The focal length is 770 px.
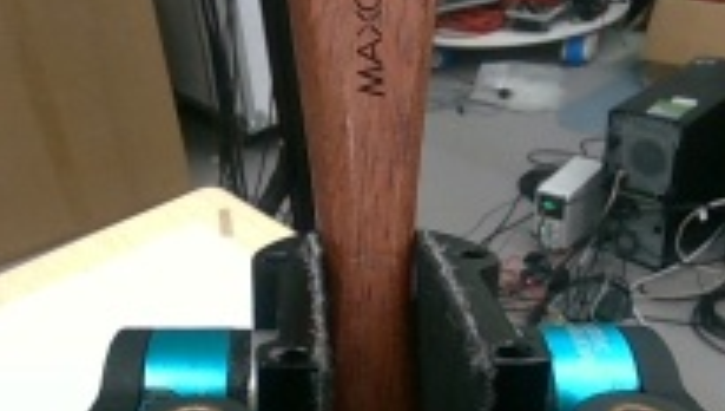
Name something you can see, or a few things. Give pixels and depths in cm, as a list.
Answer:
- wooden handle [369, 203]: 9.7 cm

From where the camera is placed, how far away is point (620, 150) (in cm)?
174.1

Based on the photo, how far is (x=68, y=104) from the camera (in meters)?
2.06

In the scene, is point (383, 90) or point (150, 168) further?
point (150, 168)

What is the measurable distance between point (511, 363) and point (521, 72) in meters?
2.94

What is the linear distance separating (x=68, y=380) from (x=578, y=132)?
6.961 feet

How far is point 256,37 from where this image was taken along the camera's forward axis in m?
1.89

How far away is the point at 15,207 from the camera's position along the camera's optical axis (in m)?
2.08

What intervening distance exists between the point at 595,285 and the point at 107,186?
1362 mm

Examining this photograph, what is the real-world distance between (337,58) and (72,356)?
61.5 cm

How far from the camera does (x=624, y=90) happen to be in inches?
108.26

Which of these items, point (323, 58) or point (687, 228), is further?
point (687, 228)

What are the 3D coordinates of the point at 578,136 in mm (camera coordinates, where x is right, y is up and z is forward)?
(659, 207, 2476)

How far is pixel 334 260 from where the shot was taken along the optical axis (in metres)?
0.10

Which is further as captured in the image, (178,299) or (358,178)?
(178,299)

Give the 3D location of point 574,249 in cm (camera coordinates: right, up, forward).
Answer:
(49.4, -10.8, 186.1)

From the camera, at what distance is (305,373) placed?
2.85 inches

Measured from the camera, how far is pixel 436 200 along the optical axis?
2.21 metres
